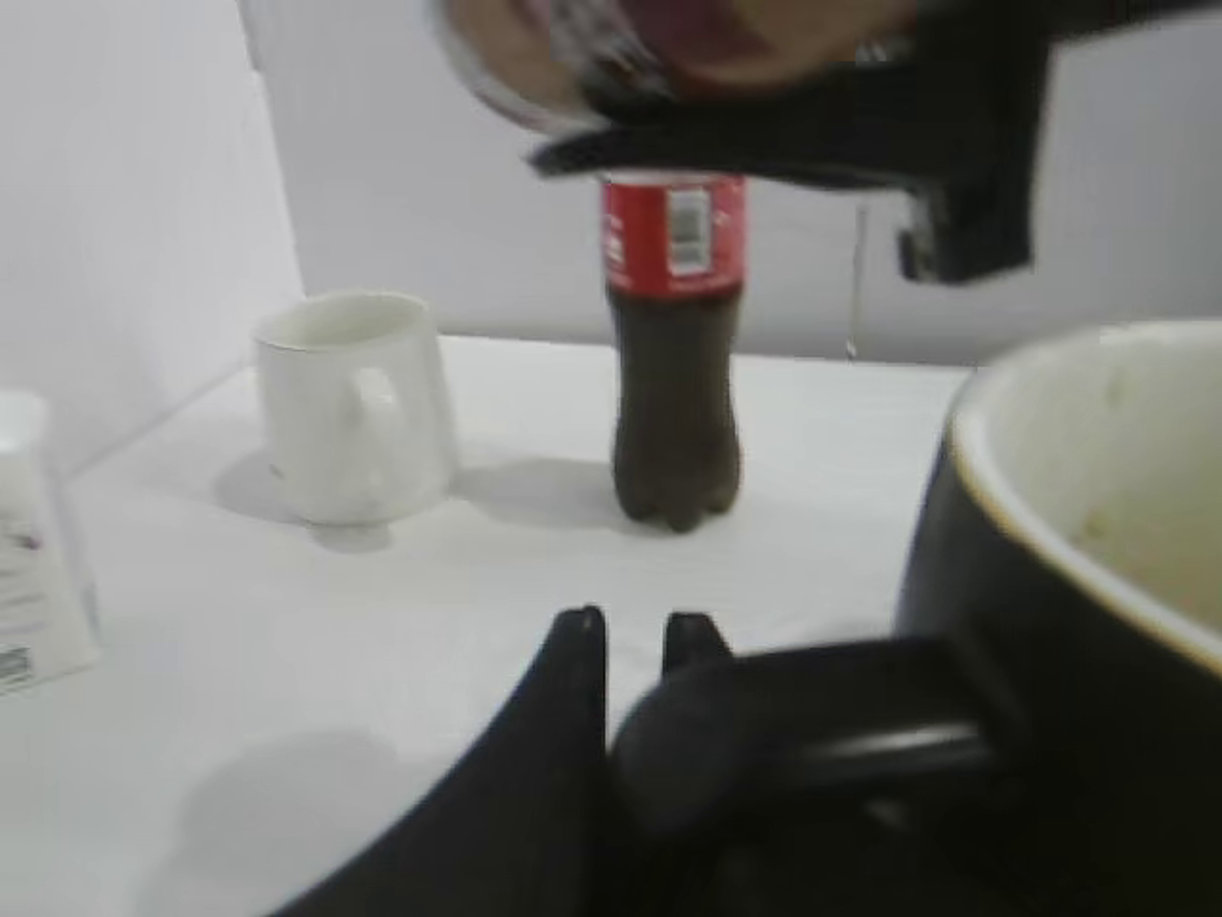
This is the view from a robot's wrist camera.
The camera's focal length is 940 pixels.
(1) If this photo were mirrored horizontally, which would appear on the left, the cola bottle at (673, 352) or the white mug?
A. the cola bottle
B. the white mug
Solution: A
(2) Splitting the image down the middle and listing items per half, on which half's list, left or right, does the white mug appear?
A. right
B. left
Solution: B
